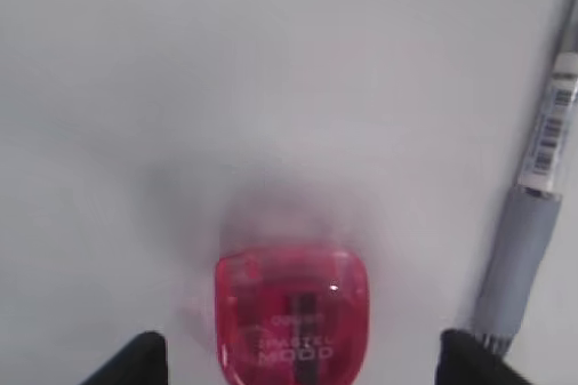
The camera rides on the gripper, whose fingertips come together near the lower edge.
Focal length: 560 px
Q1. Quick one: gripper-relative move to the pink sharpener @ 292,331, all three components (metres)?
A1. 0.002 left; 0.002 up; 0.012 forward

